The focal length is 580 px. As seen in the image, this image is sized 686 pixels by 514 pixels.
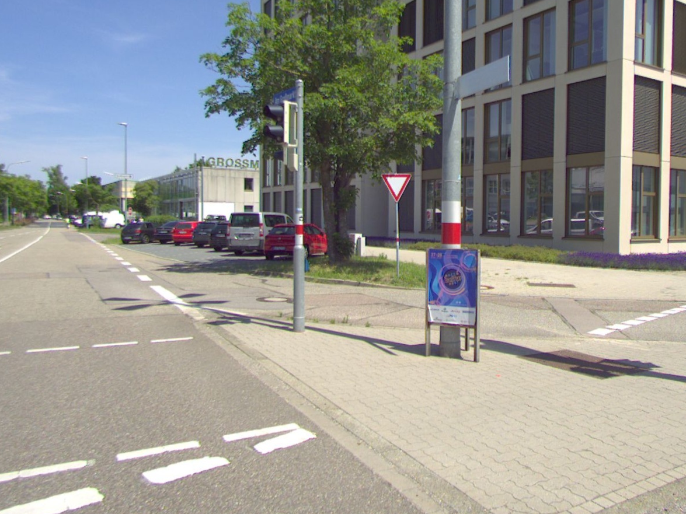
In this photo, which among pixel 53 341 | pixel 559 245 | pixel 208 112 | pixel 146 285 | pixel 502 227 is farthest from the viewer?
pixel 502 227

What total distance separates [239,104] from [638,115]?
15.9 m

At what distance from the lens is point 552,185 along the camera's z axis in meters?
25.8

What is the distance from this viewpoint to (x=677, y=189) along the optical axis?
24.4 meters

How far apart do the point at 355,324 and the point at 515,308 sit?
352cm

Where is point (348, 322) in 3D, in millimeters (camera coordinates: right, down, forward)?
(103, 992, 9266)

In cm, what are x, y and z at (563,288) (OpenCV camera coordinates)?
(563, 78, 1438)

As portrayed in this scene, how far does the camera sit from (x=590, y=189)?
23481 millimetres

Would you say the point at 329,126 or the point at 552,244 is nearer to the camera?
the point at 329,126

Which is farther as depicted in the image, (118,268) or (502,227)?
(502,227)

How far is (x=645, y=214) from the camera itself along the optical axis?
23.1 meters

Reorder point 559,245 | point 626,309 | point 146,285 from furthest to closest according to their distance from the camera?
1. point 559,245
2. point 146,285
3. point 626,309

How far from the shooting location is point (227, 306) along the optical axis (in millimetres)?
10982

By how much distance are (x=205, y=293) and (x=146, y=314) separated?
3187mm

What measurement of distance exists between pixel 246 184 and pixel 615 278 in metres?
65.3

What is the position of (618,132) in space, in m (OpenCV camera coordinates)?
(10.97, -4.77, 21.94)

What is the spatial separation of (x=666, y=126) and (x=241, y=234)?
18.8 m

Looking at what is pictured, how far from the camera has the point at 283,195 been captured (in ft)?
171

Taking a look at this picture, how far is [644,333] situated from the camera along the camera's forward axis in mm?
8193

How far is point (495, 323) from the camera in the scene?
914cm

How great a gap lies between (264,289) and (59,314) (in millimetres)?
4720

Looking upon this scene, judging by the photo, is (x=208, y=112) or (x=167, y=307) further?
(x=208, y=112)

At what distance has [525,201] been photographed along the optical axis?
1060 inches
